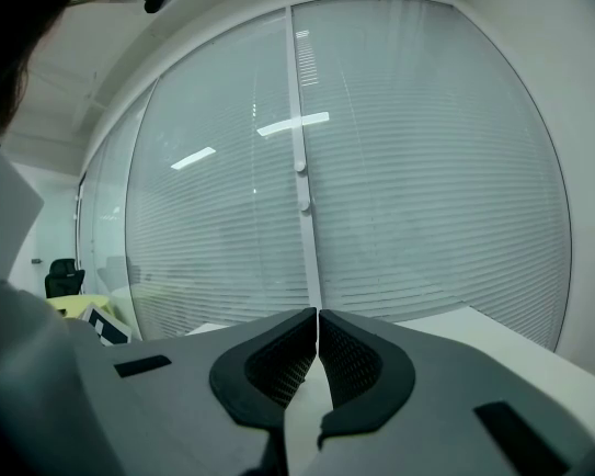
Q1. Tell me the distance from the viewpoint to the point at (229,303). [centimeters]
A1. 51.6 centimeters.

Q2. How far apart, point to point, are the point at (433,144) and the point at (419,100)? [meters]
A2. 0.161 meters.

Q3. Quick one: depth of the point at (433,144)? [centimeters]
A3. 32.2 centimeters.

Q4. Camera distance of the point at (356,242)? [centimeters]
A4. 39.9 centimeters.

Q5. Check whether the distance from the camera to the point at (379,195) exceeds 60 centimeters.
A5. No.

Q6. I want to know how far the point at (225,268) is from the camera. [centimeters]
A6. 51.5 centimeters.

